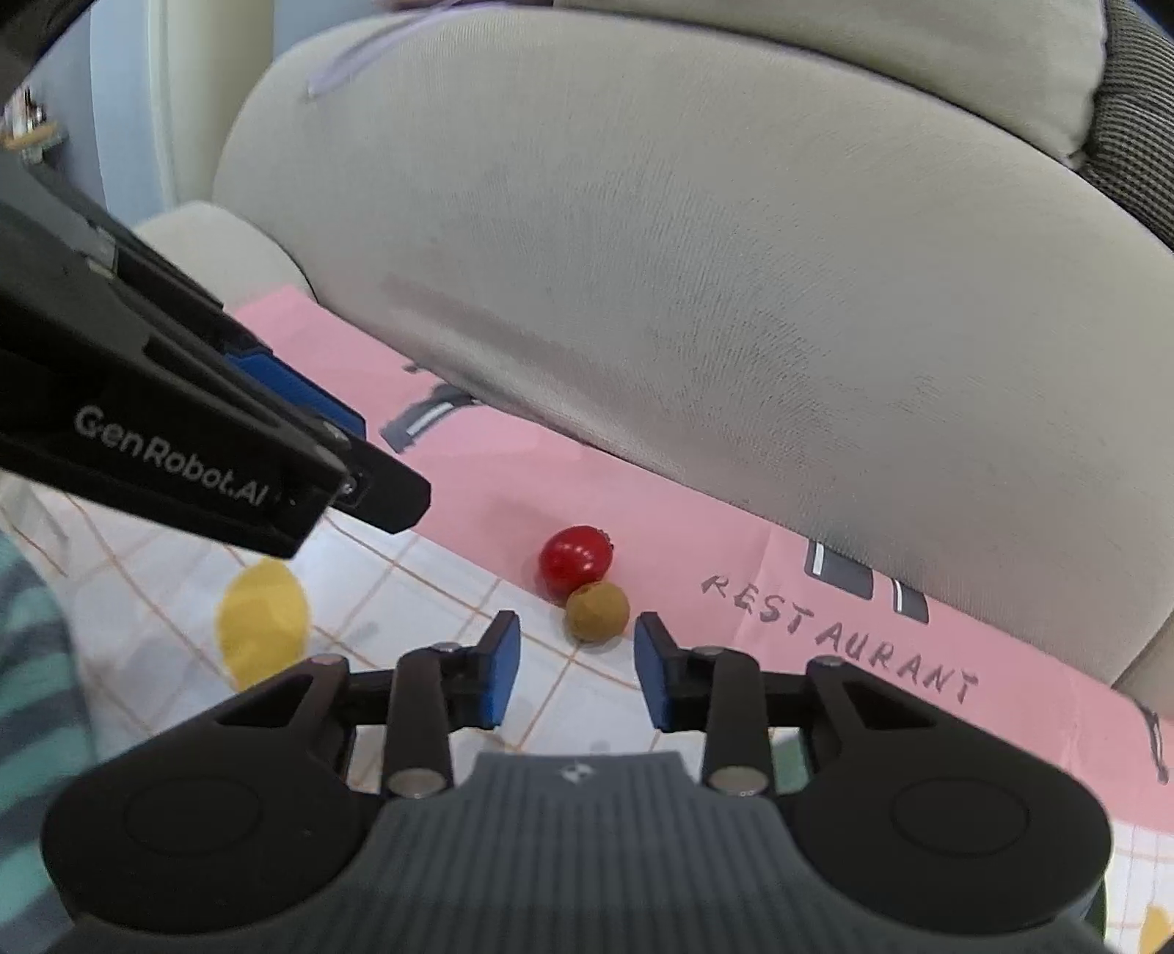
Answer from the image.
How wide does the hand have to open to take the big yellow-green fruit at (596,607)? No need to be exact. Answer in a sentence.
I'd say 1 inch.

What is the distance between the camera and the big yellow-green fruit at (596,607)? No need to be exact. Answer in a sentence.
It's roughly 9 inches from the lens.

